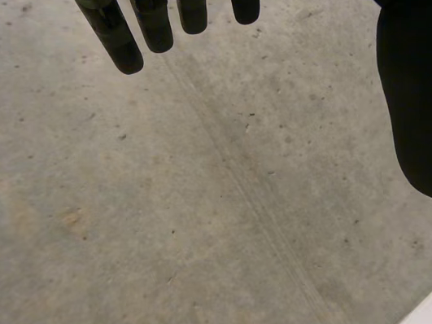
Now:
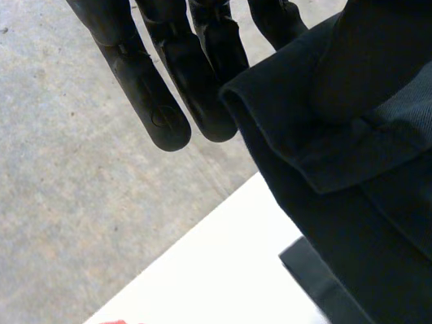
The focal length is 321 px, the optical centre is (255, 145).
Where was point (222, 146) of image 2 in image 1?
[347, 286]
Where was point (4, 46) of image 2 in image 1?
[118, 153]
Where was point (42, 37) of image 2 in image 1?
[156, 144]
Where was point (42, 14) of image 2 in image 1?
[161, 121]
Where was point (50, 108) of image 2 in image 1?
[151, 223]
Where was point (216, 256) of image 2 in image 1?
out of view
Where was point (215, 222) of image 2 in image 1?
out of view
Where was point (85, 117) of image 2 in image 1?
[186, 236]
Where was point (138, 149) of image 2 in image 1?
[243, 282]
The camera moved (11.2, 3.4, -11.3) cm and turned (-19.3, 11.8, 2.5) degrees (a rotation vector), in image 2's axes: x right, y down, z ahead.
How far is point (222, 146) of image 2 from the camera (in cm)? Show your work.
Same point in image 1: (347, 286)
Lens distortion: small
Without the rotation = (347, 286) rotated by (19.3, -11.8, -2.5) degrees = (277, 165)
Parallax in x = 277 - 222 = 55 px
Pixels from centre = 277 - 255 = 22 px
Depth = (focal length · move right - pixels from centre · move ahead) / parallax = (321 · 11.2 - 22 · (-11.3)) / 55 = (3595.2 - (-248.6)) / 55 = 3843.8 / 55 = 69.9 cm
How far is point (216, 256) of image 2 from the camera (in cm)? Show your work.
Same point in image 1: out of view, so can't triangulate
Depth by eye ≈ 50.1 cm
